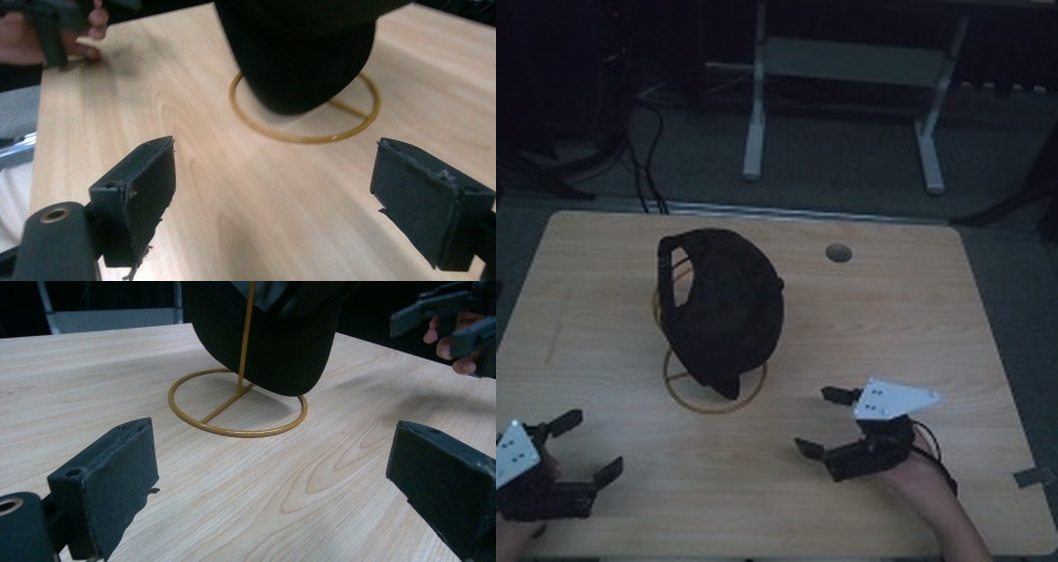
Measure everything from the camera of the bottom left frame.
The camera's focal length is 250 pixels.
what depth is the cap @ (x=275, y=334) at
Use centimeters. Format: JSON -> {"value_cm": 24.1}
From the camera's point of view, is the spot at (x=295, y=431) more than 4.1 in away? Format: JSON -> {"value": true}
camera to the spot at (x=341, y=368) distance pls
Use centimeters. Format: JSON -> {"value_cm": 43.4}
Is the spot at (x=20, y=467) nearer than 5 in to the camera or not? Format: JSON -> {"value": false}
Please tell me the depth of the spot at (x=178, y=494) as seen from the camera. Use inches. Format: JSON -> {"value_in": 6.9}
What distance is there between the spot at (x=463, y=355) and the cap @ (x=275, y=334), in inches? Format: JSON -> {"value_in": 6.7}
